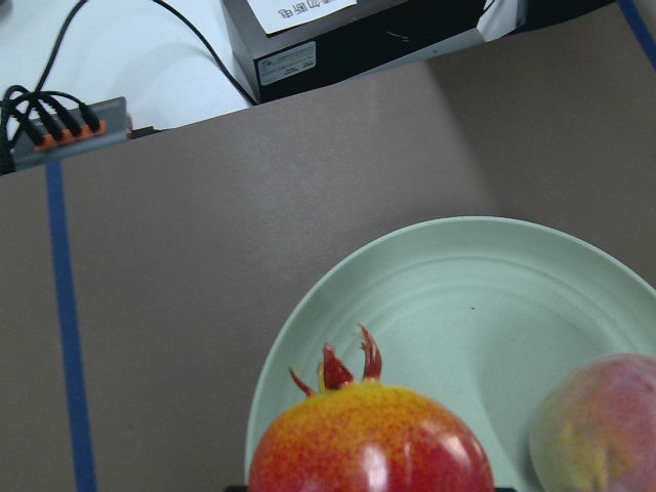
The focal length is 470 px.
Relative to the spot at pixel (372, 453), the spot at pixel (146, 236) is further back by 6.0 in.
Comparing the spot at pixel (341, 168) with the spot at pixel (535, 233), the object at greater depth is the spot at pixel (341, 168).
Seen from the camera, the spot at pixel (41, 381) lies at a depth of 10.1 in.
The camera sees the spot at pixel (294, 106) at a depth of 12.4 in.
